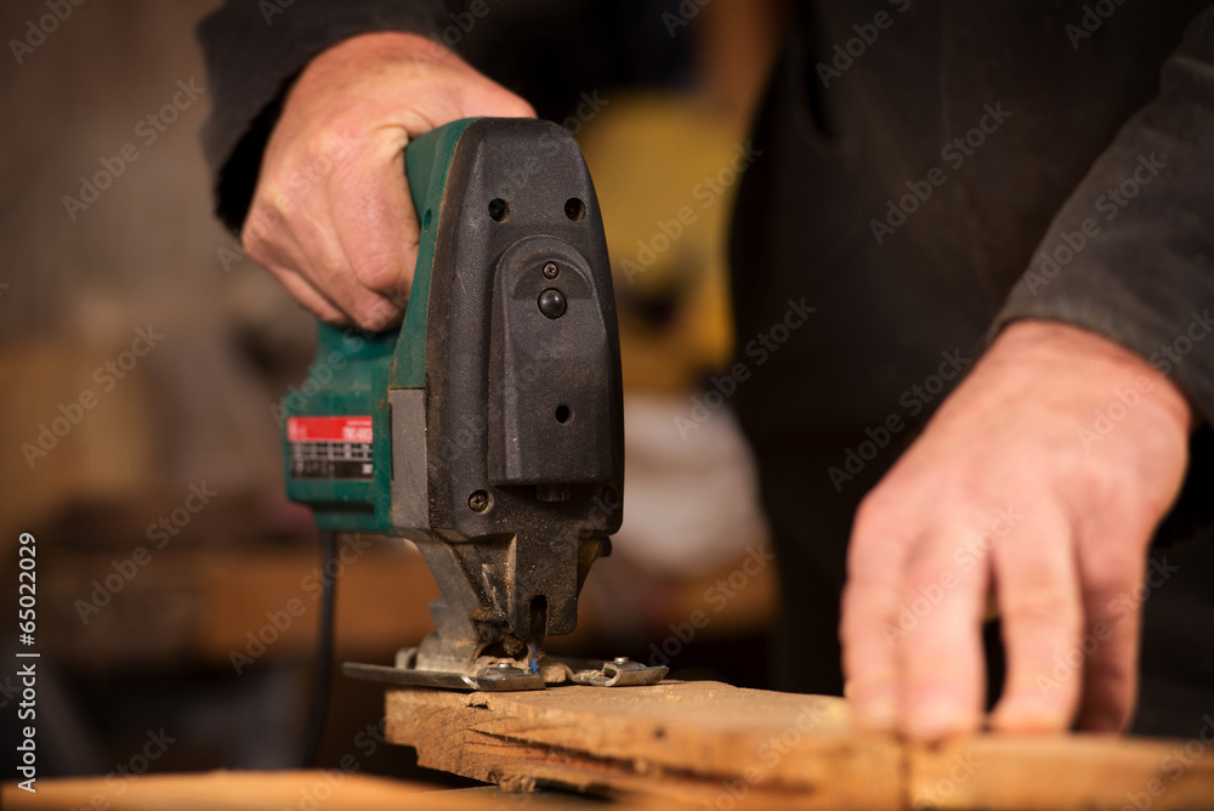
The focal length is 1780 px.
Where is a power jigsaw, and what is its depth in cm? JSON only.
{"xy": [482, 410], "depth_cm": 58.6}
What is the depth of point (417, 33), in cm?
71.3
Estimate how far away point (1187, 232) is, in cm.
49.0
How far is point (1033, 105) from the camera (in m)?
0.680
